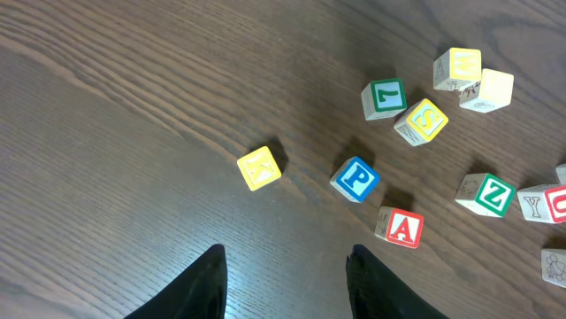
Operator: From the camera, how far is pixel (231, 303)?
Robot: 10.5 inches.
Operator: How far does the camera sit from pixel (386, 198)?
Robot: 11.0 inches.
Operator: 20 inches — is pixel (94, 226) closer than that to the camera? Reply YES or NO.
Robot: YES.
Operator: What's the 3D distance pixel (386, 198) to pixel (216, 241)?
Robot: 6.6 inches.
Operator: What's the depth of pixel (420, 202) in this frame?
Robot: 11.1 inches.
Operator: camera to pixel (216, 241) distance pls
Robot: 10.7 inches.
